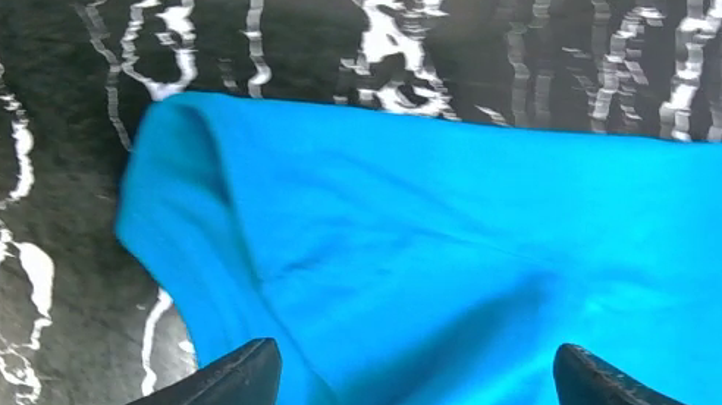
Only counting the approach direction, the cloth @ (418, 258) is forward of the fingertip plane by 114 mm.
